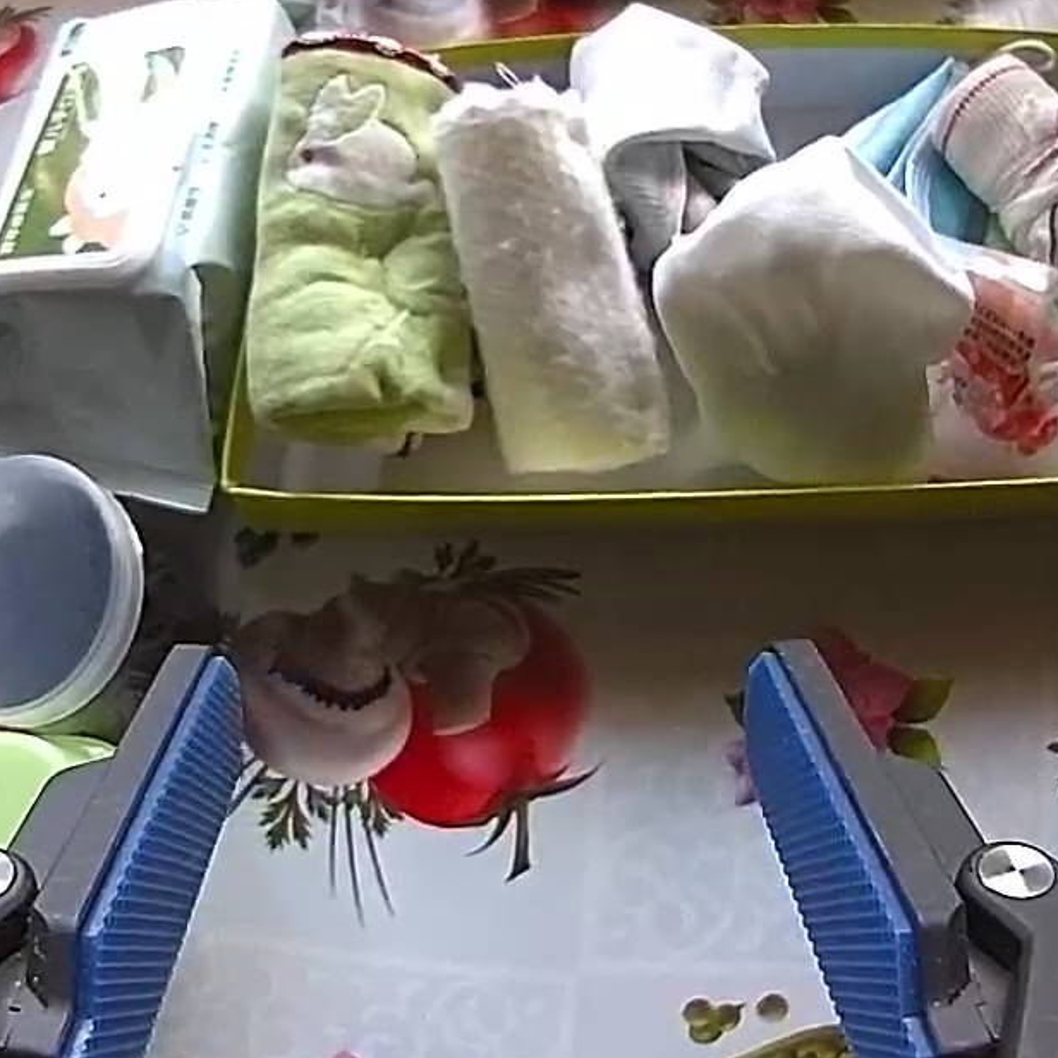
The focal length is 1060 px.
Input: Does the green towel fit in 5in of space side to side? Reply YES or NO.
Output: YES
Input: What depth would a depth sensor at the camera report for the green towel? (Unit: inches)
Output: 10.9in
